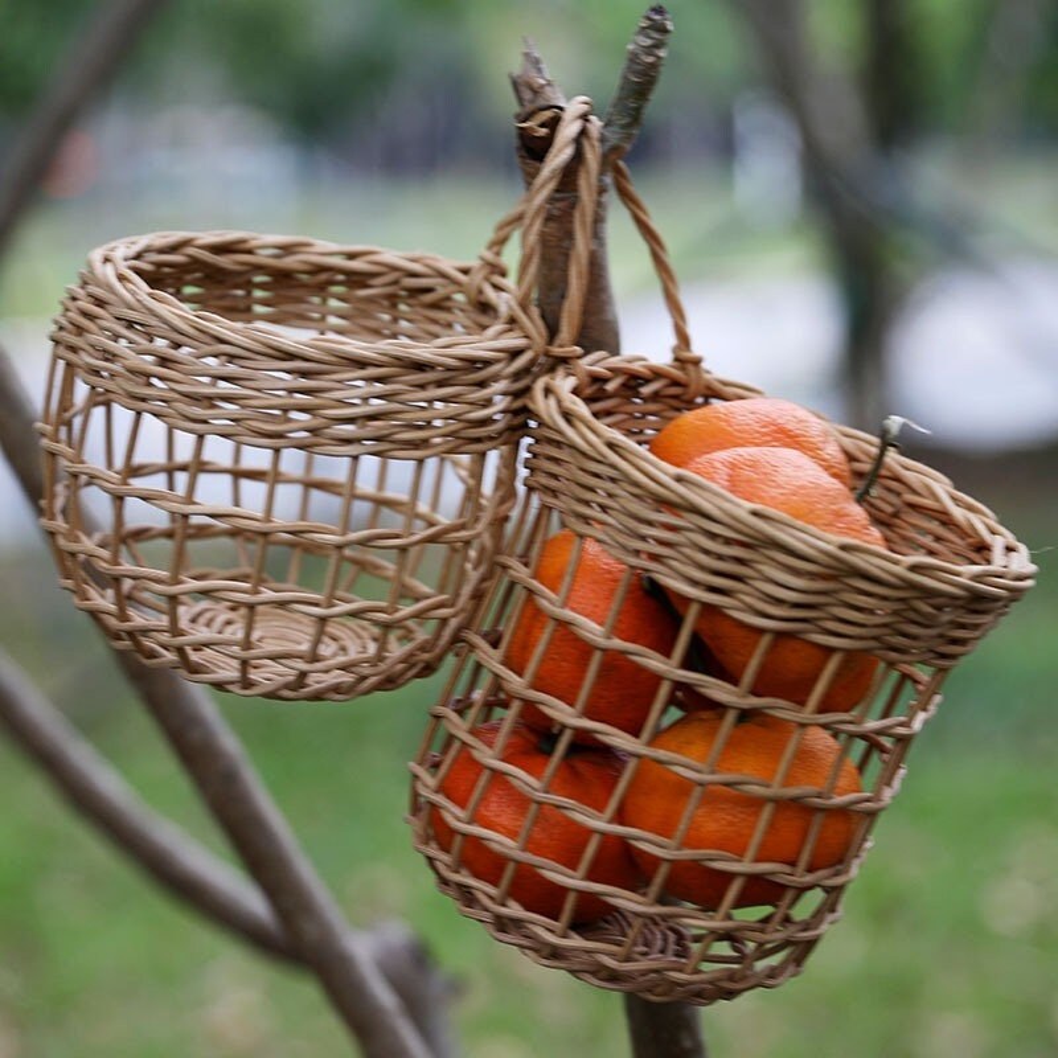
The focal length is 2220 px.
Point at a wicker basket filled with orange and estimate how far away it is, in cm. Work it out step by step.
Location: (696, 671)
Opposite edges: (577, 975), (802, 413)
Size in the image = √((802 − 577)² + (975 − 413)²) = 605 px
Real size ≈ 17.6 cm
Distance from the camera = focal length × real size / size in the image = 2220 × 17.6 / 605 = 64.6 cm
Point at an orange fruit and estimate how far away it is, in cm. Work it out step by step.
Location: (815, 511)
Opposite edges: (775, 450), (796, 701)
Size in the image = √((796 − 775)² + (701 − 450)²) = 252 px
Real size ≈ 7.1 cm
Distance from the camera = focal length × real size / size in the image = 2220 × 7.1 / 252 = 62.5 cm
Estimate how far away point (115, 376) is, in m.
0.673
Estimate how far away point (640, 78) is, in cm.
68.6
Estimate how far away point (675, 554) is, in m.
0.618
